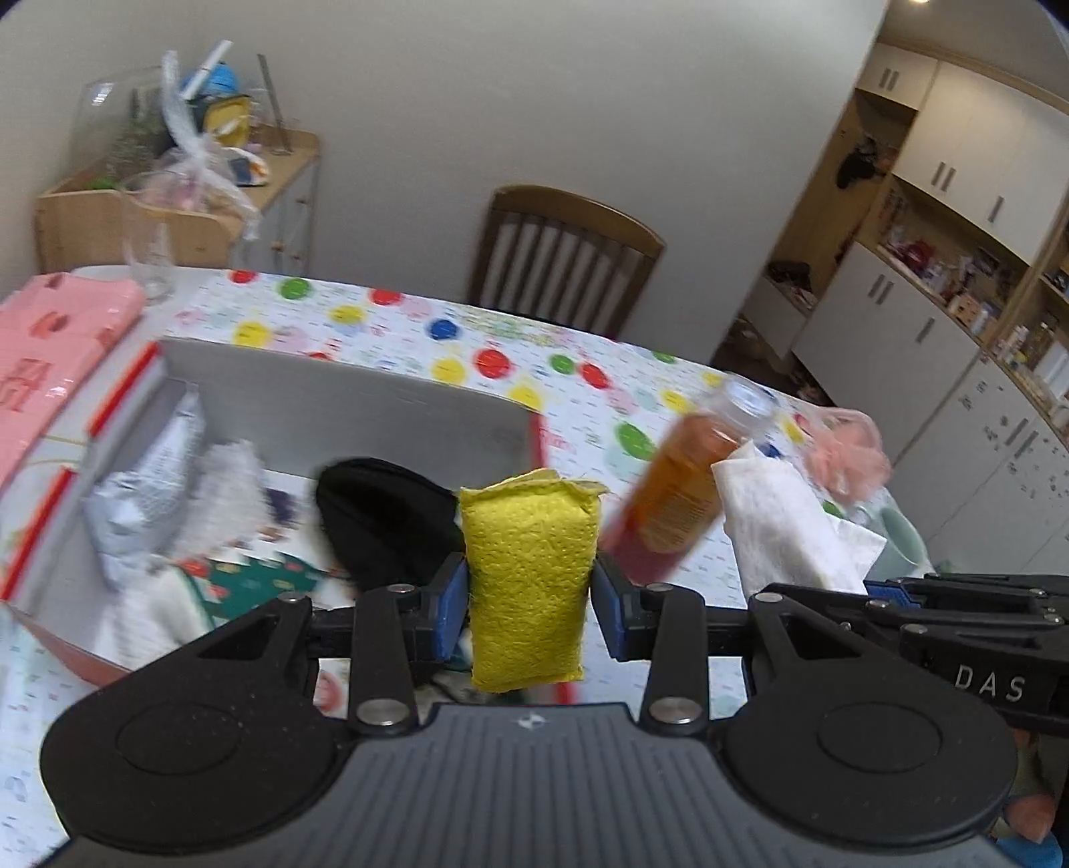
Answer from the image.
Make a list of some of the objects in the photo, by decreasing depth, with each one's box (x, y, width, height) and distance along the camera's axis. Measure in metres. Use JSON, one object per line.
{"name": "wooden cabinet", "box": [742, 276, 64, 84], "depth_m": 2.701}
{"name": "black cloth", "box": [836, 136, 41, 54], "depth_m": 2.229}
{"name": "wooden cabinet", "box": [794, 244, 184, 217], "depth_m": 2.004}
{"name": "brown wooden chair", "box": [467, 185, 197, 154], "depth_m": 1.215}
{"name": "wooden cabinet", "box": [238, 160, 80, 116], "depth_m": 0.806}
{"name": "pink plastic bag", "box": [804, 408, 88, 97], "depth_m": 0.547}
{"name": "clear drinking glass", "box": [120, 171, 66, 133], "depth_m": 0.443}
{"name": "white box", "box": [9, 339, 534, 346], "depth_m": 0.315}
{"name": "black cloth", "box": [315, 457, 149, 135], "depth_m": 0.244}

